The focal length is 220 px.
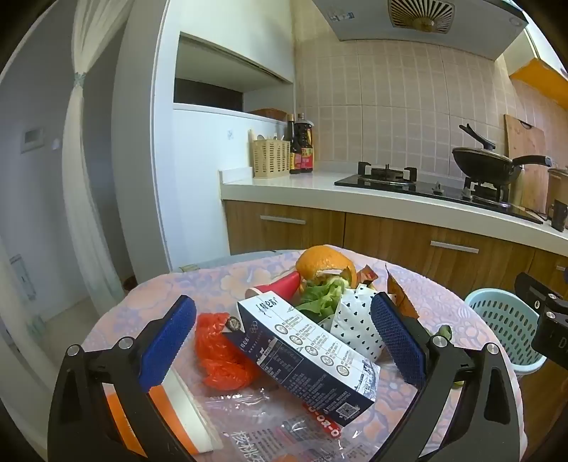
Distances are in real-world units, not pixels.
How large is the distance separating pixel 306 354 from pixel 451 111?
1150 mm

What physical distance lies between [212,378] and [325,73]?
124.2 cm

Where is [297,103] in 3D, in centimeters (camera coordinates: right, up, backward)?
(7.2, 70.8, -102.1)

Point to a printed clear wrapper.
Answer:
(277, 430)

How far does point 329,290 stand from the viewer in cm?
22.0

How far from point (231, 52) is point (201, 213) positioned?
0.600m

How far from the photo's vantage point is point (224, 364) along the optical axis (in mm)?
155

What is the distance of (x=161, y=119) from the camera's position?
16.52 inches

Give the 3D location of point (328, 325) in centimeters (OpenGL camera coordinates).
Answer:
(4.0, -8.0, -18.1)

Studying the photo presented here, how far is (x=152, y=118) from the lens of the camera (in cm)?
40.1

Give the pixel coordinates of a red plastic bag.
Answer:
[220,355]

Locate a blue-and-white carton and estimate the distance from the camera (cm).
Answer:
(305, 359), 13.4 cm

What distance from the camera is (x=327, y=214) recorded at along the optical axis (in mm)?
552

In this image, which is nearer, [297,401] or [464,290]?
[297,401]

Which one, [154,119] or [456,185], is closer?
[154,119]

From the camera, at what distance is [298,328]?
16.2 cm

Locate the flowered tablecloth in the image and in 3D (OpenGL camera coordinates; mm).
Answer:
[149, 306], at (-201, -106, -271)

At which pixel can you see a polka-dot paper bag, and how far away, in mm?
[359,327], 170 mm

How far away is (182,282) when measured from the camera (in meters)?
0.330

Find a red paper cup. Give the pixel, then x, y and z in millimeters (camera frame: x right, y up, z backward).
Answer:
[280, 288], at (-3, -59, -242)

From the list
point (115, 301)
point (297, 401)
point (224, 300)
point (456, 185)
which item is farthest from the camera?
point (456, 185)

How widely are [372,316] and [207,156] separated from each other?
0.630 m

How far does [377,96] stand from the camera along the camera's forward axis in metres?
0.824
